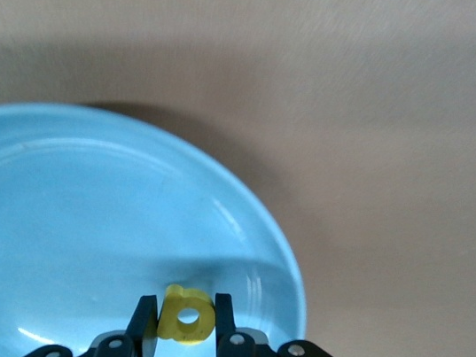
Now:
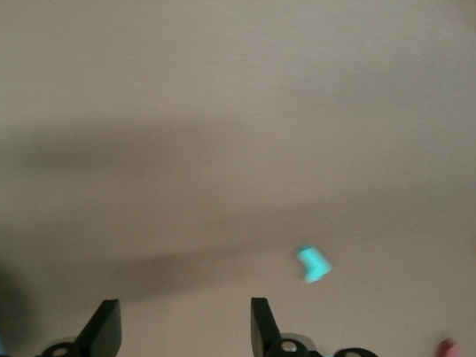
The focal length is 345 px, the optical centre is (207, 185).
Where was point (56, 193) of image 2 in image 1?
[436, 138]
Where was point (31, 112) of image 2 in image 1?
out of view
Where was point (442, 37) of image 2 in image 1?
out of view
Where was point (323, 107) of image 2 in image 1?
out of view
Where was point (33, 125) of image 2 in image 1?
[463, 21]
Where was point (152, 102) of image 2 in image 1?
out of view
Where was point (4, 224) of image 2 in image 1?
[343, 170]
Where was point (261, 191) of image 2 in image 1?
out of view
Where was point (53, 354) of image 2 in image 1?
on the gripper
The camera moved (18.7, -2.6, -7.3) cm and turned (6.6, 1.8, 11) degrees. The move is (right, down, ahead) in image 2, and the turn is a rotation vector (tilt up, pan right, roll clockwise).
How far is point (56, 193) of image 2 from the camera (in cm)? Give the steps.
Match in image 1: (436, 138)
Lens distortion: small
Corrected for the turn = (436, 138) rotated by (-6.6, -1.8, -11) degrees = (408, 138)
Disparity in x = 408 - 56 = 352 px
Pixels from centre = 408 - 207 = 201 px
Depth = (focal length * move right - pixels from centre * move ahead) / disparity = (345 * 18.7 - 201 * (-7.3)) / 352 = (6451.5 - (-1467.3)) / 352 = 7918.8 / 352 = 22.5 cm
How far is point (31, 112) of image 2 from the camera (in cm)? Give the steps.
Match in image 1: out of view, so can't triangulate
Depth ~ 20.8 cm
